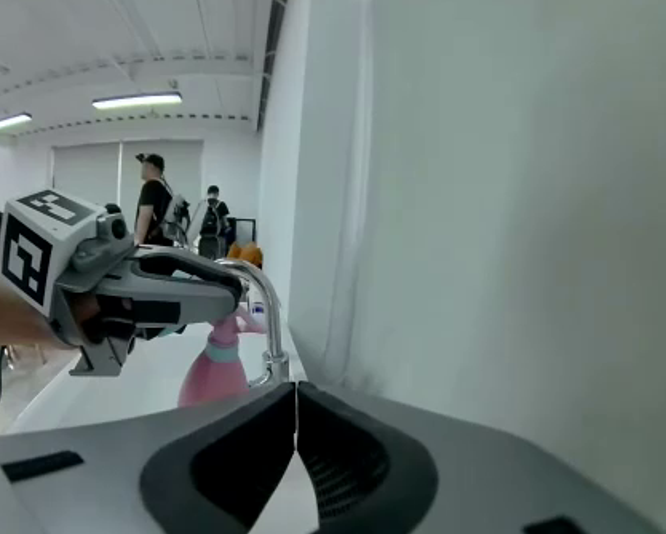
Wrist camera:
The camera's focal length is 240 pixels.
the point at (x=374, y=320) range from camera ... 57.1 cm
the point at (x=398, y=275) camera depth ... 48.4 cm
Euclidean the point at (x=293, y=179)–the point at (x=467, y=208) ... 43.2 cm
